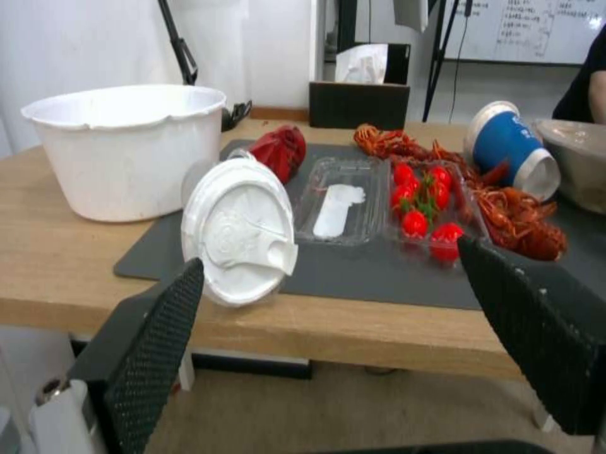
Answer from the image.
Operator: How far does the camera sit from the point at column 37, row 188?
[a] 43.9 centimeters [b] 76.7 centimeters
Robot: [a]
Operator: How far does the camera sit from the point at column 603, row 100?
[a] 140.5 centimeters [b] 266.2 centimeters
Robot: [a]
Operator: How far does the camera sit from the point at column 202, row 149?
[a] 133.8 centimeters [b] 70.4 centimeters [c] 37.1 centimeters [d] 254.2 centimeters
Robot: [c]
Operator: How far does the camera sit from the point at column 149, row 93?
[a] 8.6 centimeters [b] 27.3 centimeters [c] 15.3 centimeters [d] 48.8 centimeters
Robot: [d]
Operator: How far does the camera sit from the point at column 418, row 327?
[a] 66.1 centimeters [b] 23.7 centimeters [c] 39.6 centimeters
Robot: [b]
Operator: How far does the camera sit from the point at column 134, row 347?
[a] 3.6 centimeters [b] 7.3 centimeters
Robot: [b]
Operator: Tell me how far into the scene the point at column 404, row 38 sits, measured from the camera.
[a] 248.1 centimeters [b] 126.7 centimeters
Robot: [a]
